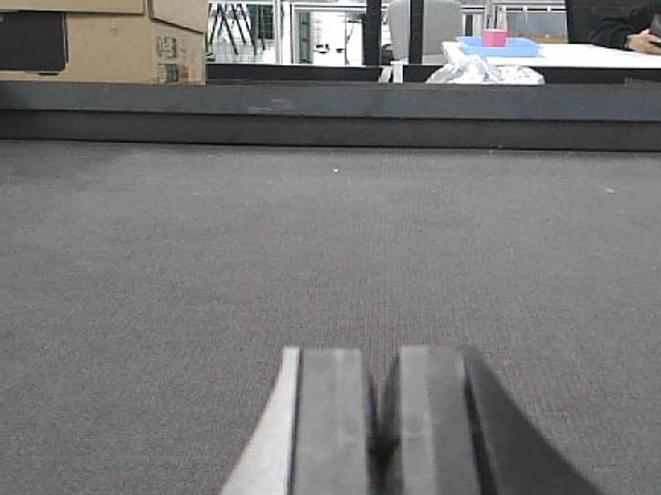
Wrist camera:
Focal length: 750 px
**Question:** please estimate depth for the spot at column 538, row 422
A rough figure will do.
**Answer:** I'd estimate 40cm.

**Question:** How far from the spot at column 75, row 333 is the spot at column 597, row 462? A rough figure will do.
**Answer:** About 32cm apart.

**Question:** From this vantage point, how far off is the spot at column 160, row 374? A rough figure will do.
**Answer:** Its depth is about 45cm.

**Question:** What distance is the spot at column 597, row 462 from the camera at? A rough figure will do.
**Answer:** 36cm.

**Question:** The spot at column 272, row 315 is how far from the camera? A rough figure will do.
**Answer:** The depth is 52cm.

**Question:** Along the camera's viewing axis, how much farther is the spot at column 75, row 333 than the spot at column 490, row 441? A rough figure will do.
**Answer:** 41cm farther.

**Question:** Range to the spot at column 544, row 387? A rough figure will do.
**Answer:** 42cm or so.

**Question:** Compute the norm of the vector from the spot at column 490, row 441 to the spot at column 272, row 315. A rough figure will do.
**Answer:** Approximately 43cm.

